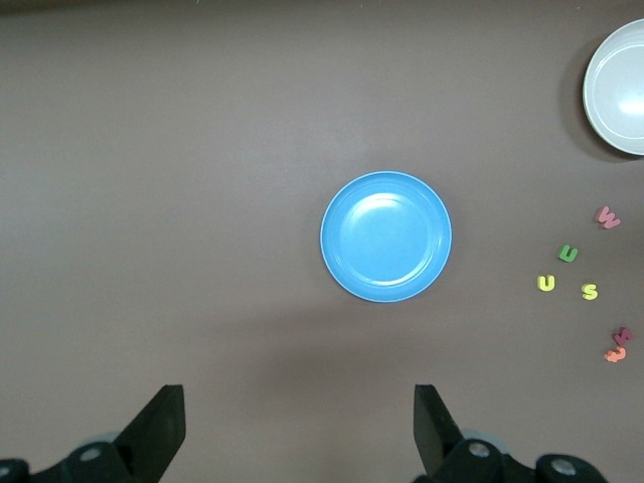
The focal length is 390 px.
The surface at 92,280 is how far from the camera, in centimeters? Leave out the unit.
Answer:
61.3
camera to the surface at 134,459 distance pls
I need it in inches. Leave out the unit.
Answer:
4.4
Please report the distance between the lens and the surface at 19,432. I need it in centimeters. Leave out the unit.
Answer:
63.1
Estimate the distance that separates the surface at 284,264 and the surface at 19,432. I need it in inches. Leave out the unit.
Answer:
20.2
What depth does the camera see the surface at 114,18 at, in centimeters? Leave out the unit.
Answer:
58.4
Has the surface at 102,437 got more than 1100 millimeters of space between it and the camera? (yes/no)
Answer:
no
